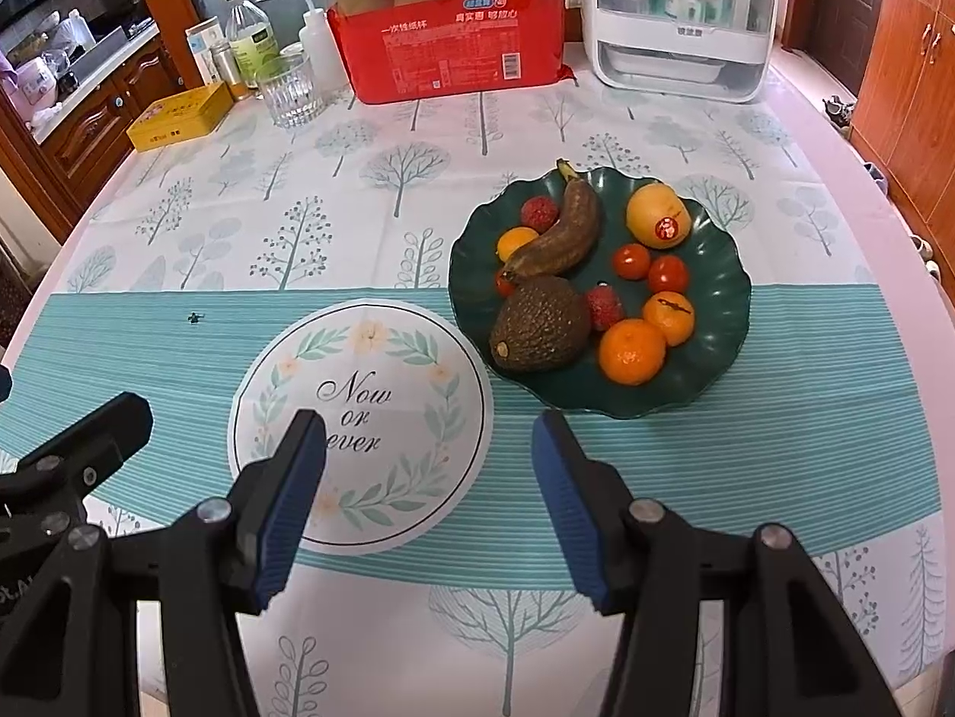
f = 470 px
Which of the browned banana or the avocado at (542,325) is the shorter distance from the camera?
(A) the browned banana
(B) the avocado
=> (B) the avocado
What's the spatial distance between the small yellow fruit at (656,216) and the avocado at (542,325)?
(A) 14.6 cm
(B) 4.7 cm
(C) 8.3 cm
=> (A) 14.6 cm
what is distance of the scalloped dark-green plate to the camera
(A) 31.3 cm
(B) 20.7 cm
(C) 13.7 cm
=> (A) 31.3 cm
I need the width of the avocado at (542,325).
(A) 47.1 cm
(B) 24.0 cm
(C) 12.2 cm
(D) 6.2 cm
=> (D) 6.2 cm
